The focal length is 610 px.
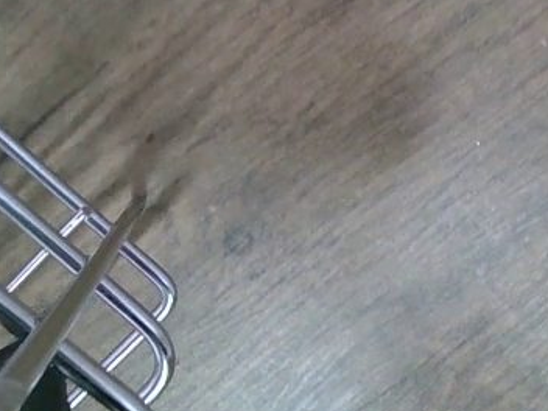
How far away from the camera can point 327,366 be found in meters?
0.17

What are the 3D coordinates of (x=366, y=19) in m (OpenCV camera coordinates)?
(0.023, -0.045, 0.143)

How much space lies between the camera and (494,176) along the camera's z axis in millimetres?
154

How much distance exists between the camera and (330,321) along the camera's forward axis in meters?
0.17

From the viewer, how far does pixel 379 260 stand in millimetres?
163

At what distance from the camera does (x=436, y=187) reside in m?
0.15

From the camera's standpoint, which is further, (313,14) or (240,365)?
(240,365)

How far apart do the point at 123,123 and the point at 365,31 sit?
0.06m

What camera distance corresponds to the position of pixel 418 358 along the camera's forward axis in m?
0.17

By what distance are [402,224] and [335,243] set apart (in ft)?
0.06

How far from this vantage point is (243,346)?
0.566 feet

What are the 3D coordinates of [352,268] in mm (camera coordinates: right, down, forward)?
(21, 17, 164)

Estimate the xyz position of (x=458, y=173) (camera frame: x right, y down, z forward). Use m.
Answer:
(0.048, -0.008, 0.154)

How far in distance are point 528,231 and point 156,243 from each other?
0.324ft

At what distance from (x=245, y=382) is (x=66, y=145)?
0.264ft

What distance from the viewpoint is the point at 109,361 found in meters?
0.17

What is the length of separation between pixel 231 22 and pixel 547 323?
118 millimetres

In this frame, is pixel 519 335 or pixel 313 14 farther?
pixel 519 335

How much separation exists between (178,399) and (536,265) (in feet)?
0.35

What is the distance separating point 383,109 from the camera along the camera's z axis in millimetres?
150

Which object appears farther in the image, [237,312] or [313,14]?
[237,312]
